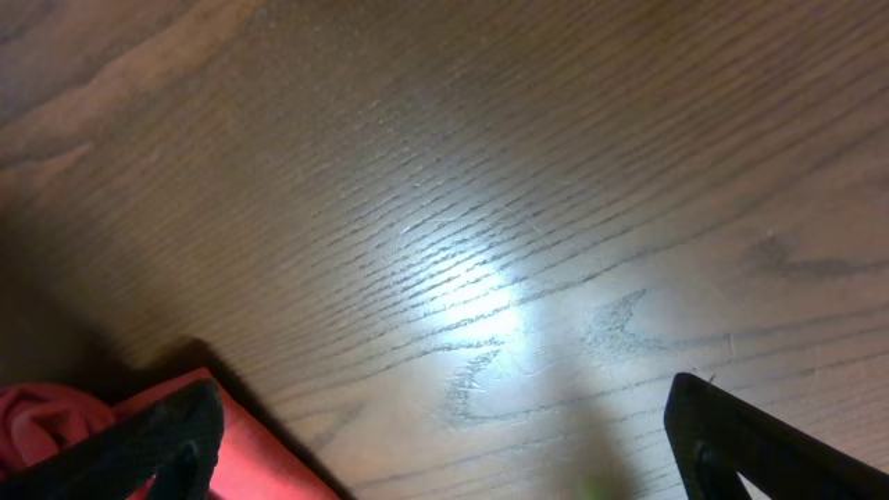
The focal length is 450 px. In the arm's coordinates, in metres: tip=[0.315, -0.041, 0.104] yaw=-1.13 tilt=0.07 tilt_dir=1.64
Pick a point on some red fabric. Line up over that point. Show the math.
Red fabric: at (53, 415)
Spot straight below the gripper: (458, 223)
Offset right in the image ≈ -0.198 m
Offset up in the image ≈ -0.094 m
Image right, in the arm's axes = (cos(yaw), sin(yaw)) = (cos(-1.13), sin(-1.13)) = (0.427, -0.904)
Image up, in the arm's axes = (-sin(yaw), cos(yaw)) = (0.904, 0.427)
Move = offset right · image right + offset up · image up = -0.198 · (0.427, -0.904) + (-0.094) · (0.904, 0.427) = (-0.170, 0.139) m
Goal = tip + move = (0.315, -0.041) + (-0.170, 0.139) = (0.145, 0.098) m
Distance to move = √((-0.170)² + 0.139²) = 0.220 m
Lined up before moving (within 0.02 m)? 0.220 ≥ 0.02, so no
